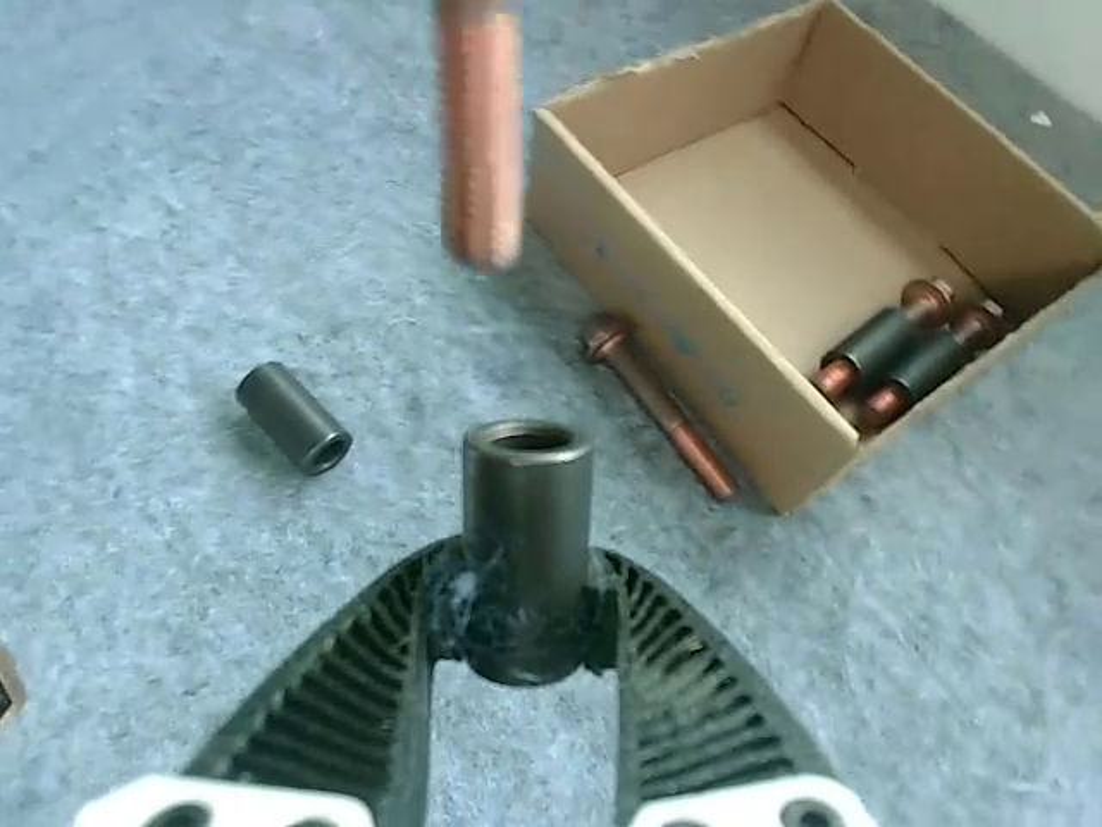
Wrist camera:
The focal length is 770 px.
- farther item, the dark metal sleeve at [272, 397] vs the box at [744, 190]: The box.
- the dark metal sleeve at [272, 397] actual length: 37 millimeters.
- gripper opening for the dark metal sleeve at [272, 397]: 17 millimeters.
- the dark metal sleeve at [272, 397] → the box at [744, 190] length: 208 millimeters.
